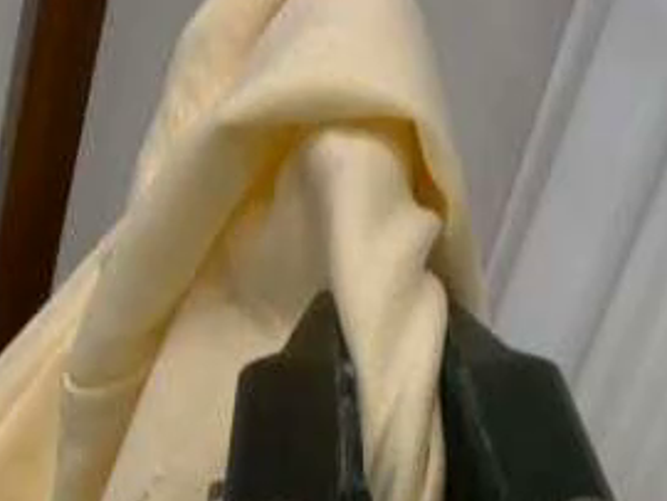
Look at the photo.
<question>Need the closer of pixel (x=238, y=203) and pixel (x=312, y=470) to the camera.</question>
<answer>pixel (x=312, y=470)</answer>
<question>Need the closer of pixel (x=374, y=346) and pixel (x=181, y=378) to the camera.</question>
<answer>pixel (x=374, y=346)</answer>
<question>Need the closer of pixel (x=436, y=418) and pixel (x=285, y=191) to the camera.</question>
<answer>pixel (x=436, y=418)</answer>
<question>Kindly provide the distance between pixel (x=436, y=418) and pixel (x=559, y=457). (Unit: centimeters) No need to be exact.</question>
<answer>2</answer>
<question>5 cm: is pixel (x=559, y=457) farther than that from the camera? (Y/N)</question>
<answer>Y</answer>
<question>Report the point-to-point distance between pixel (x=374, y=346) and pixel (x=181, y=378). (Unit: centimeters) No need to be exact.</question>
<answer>5</answer>
